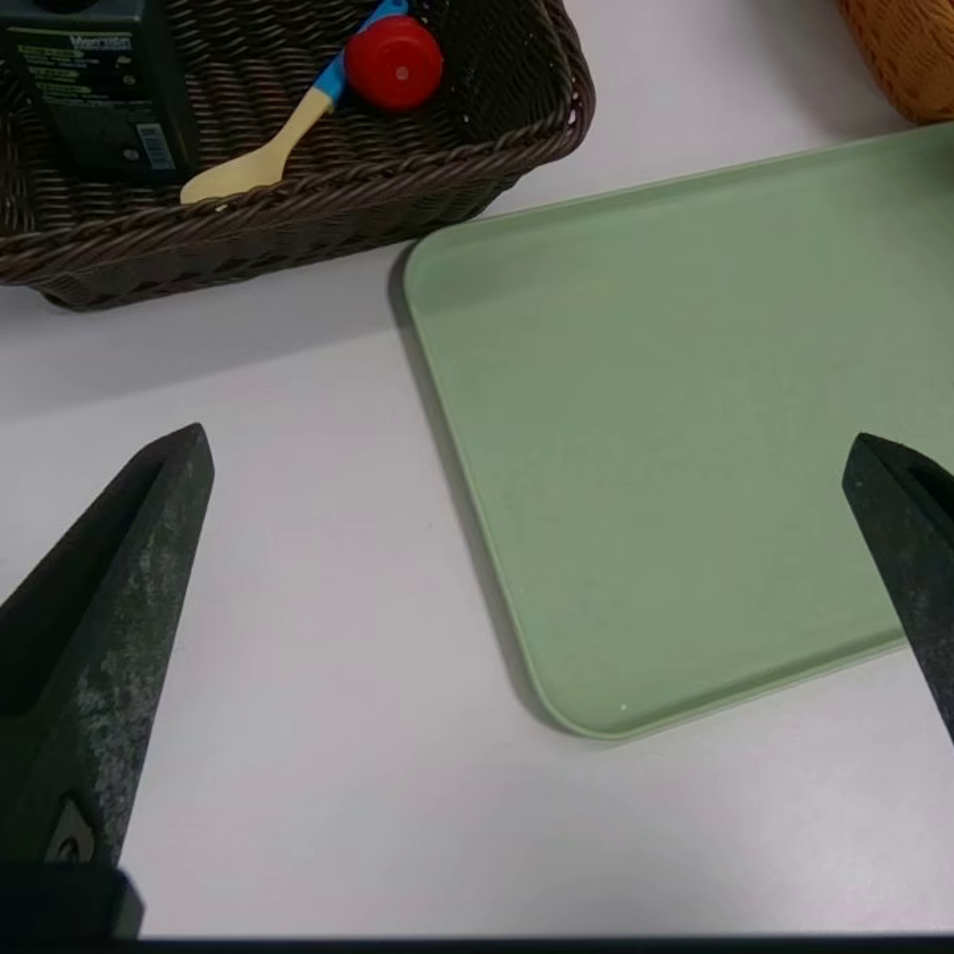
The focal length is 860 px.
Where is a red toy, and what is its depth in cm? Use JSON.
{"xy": [392, 57], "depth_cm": 43.8}
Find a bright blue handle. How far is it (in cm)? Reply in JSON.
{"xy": [322, 84], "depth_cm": 45.1}
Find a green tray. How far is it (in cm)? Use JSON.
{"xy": [688, 326], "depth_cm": 45.0}
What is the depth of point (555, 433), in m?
0.424
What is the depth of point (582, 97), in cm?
37.1
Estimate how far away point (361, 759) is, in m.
0.369
